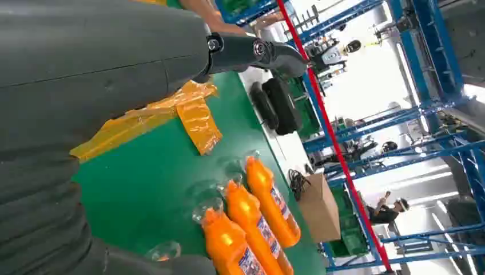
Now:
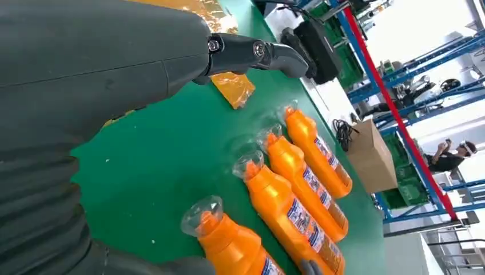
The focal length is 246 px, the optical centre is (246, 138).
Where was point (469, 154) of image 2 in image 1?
[403, 210]
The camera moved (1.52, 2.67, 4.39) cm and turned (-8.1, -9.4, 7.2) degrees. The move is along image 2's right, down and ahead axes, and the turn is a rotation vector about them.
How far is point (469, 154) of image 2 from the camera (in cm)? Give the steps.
In image 1: (403, 210)
Lens distortion: small
Without the rotation = (403, 210) rotated by (8.1, 9.4, -7.2) degrees = (468, 156)
Shift in y = 156 − 154 = 2 px, too small to triangulate
Estimated depth ≈ 321.4 cm
